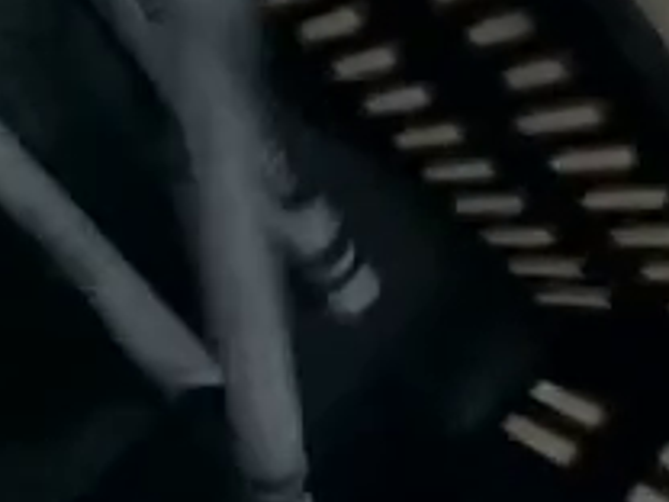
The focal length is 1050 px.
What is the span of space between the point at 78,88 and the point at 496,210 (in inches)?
2.32

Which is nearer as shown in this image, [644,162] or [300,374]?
[644,162]

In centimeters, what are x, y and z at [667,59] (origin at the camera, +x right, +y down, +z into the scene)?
(3.3, -1.9, 11.0)

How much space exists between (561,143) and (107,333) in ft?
0.209

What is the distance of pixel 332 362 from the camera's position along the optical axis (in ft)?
0.506

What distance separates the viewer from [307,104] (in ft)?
0.477

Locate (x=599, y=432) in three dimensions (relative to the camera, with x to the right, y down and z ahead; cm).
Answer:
(3.6, 2.5, 15.0)

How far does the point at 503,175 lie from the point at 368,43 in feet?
0.082

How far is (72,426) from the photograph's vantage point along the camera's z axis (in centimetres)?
14.1

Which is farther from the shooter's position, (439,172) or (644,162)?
(439,172)

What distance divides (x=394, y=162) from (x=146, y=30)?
0.133ft

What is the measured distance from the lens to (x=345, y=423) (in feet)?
0.511

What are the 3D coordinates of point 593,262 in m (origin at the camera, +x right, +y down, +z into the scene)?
(0.034, 0.002, 0.142)

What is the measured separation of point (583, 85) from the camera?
4.45 inches

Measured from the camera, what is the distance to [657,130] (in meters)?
0.113

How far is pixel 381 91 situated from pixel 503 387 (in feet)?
0.170

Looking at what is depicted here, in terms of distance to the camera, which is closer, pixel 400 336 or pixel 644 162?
pixel 644 162

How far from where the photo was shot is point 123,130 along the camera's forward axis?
0.137 meters

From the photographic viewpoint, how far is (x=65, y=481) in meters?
0.141

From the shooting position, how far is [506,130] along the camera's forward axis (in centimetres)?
12.7
